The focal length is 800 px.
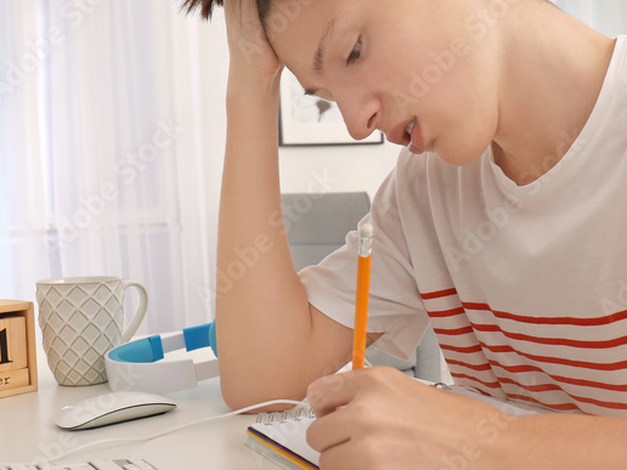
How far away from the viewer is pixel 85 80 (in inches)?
122

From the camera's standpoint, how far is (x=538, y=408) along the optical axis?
2.79 feet

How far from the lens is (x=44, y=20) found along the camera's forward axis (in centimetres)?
303

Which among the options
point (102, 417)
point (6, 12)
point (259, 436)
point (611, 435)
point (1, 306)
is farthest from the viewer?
point (6, 12)

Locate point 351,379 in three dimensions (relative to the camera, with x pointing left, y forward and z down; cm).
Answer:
(-3, 65, 12)

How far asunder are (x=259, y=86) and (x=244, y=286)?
0.85 feet

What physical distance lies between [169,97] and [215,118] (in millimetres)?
226

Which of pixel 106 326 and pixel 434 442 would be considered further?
pixel 106 326

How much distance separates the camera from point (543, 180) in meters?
0.87

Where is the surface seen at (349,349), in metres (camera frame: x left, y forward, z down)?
(-0.05, 1.11, 0.16)

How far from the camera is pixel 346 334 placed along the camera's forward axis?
109 cm

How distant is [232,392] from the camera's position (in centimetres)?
101

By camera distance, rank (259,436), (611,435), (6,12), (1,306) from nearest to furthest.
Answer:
(611,435), (259,436), (1,306), (6,12)

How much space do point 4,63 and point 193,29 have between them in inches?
29.7

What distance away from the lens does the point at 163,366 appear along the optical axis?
1.11 m

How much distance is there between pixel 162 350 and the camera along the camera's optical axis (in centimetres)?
121

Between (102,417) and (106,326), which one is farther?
(106,326)

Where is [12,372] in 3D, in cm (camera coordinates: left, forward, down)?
(42, 117, 19)

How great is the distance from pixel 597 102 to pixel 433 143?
18cm

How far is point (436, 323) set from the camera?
106 cm

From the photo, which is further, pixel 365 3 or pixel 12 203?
pixel 12 203

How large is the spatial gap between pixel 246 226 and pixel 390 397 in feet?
1.61

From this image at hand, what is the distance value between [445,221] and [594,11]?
357cm
